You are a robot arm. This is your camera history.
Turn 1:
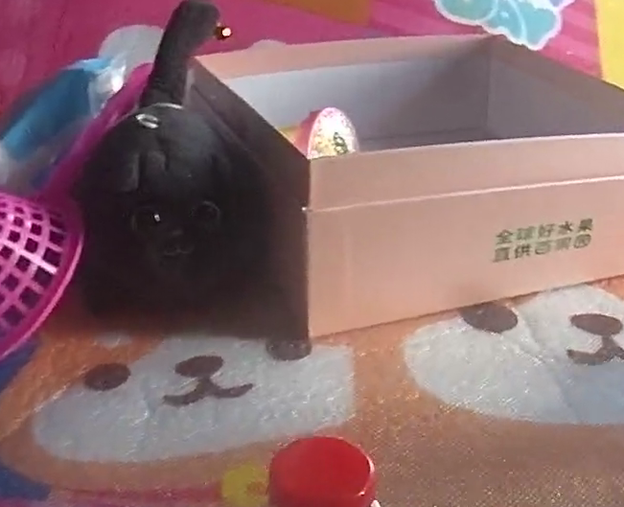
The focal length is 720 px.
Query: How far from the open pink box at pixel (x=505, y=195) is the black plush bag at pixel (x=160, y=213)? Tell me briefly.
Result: I'd say 0.124 metres.
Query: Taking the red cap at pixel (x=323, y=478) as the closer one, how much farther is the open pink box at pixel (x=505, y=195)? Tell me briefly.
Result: My estimate is 0.124 metres.
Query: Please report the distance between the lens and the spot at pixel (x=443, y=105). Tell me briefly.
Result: The camera is 0.450 metres from the spot at pixel (x=443, y=105).
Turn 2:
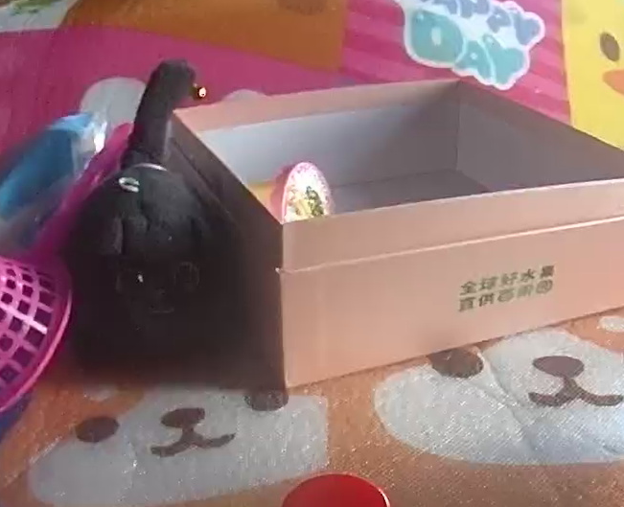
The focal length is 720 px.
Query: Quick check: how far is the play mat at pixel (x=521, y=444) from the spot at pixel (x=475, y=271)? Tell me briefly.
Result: It comes to 0.073 metres.
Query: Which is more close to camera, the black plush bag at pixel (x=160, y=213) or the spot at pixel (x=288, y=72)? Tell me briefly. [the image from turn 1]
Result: It's the black plush bag at pixel (x=160, y=213).
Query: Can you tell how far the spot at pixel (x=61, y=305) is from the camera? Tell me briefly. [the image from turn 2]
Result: Estimated at 0.259 metres.
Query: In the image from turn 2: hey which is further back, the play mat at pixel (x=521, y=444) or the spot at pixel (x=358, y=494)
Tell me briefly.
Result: The play mat at pixel (x=521, y=444) is more distant.
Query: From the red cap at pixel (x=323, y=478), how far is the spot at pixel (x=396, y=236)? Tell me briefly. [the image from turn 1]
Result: roughly 0.129 metres
